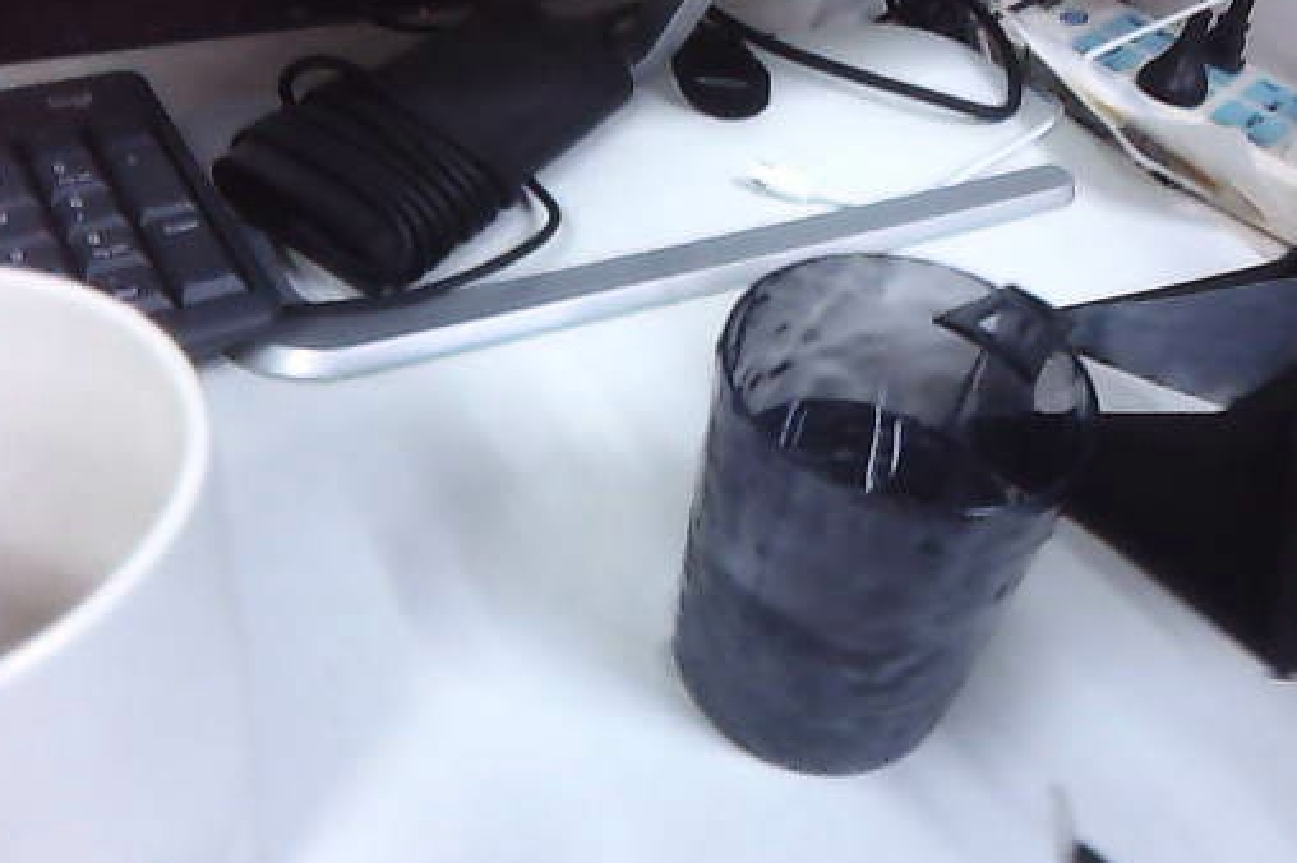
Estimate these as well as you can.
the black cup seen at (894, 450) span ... 4.6 in
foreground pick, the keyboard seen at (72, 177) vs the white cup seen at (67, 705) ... The white cup
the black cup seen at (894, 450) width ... 2.6 in
